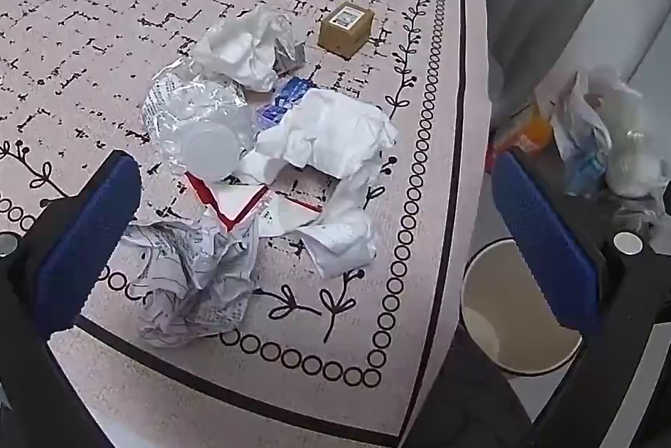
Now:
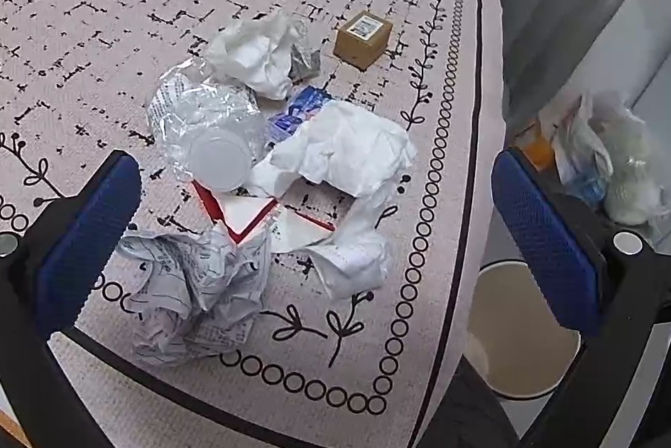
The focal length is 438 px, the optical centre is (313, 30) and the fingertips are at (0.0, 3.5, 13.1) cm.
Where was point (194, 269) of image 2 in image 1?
[188, 252]
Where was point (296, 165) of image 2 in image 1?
[280, 151]
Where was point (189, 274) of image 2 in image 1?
[184, 257]
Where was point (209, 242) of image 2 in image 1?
[201, 226]
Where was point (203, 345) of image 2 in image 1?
[202, 326]
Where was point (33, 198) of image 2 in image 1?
[39, 200]
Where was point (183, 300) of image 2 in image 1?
[180, 281]
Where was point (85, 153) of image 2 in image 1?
[85, 154]
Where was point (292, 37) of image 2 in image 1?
[274, 31]
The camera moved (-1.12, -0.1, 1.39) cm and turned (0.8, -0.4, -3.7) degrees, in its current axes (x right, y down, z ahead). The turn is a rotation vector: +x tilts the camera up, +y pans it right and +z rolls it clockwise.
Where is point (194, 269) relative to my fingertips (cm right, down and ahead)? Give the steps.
In image 1: (188, 252)
Lens distortion: too large to triangulate
Depth by eye ~ 14.5 cm
Right of the camera ~ -4.5 cm
Down from the camera ~ 9.1 cm
Offset = (right, down, depth) - fingertips = (-4.5, 9.1, 14.5) - (0.0, 3.5, 13.1) = (-4.5, 5.6, 1.4) cm
Would the fingertips close on that exact spot? no
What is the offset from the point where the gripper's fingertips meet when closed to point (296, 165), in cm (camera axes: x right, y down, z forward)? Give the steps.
In image 1: (280, 151)
Lens distortion: small
Corrected for the turn = (280, 151) rotated by (-0.8, 0.4, 3.7) degrees = (275, 155)
Parallax in x = 275 - 296 = -21 px
Pixels from centre = 275 - 313 = -38 px
Depth = (focal length * move right - pixels from centre * move ahead) / parallax = (438 * (-1.12) - (-38) * 1.39) / (-21) = (-490.56 - (-52.82)) / (-21) = -437.74 / (-21) = 20.8 cm
Right of the camera ~ -0.8 cm
Down from the camera ~ 6.6 cm
Offset = (right, down, depth) - fingertips = (-0.8, 6.6, 20.8) - (0.0, 3.5, 13.1) = (-0.8, 3.1, 7.7) cm
Would the fingertips close on that exact spot? no
